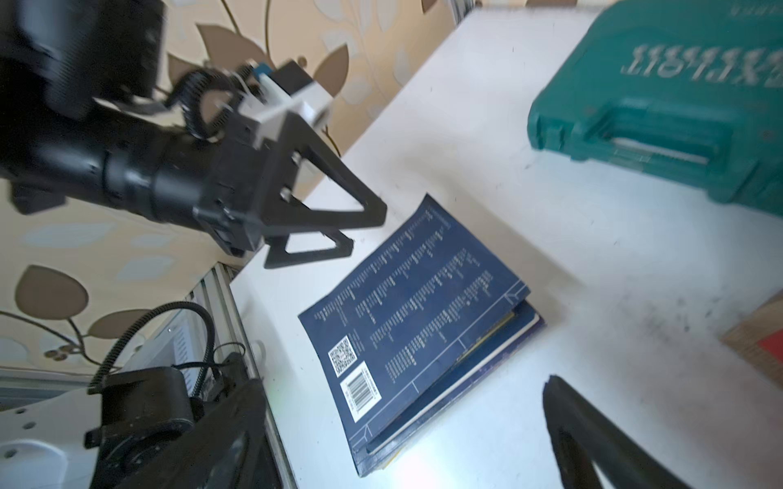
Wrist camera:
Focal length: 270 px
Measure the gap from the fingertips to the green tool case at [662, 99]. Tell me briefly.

Looks like 0.322 meters.

